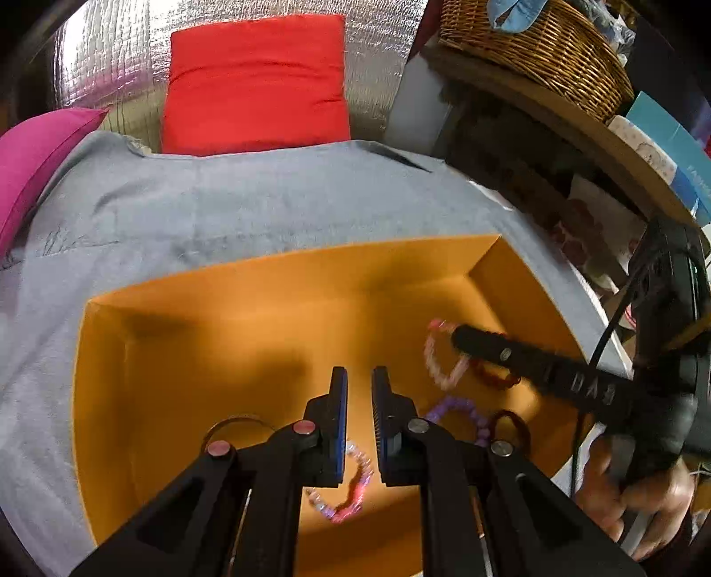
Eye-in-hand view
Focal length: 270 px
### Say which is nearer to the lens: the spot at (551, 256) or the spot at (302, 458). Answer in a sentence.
Depth-wise, of the spot at (551, 256) and the spot at (302, 458), the nearer is the spot at (302, 458).

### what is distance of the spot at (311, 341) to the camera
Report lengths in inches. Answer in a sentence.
Seen from the camera, the spot at (311, 341) lies at a depth of 8.0 in.

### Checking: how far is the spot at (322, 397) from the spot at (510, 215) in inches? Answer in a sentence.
A string stretched from the spot at (322, 397) to the spot at (510, 215) would measure 17.5 in.

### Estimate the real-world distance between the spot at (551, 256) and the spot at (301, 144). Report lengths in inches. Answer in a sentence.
The spot at (551, 256) and the spot at (301, 144) are 19.5 in apart.

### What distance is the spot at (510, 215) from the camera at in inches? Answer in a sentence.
From the viewpoint of this photo, the spot at (510, 215) is 15.4 in away.

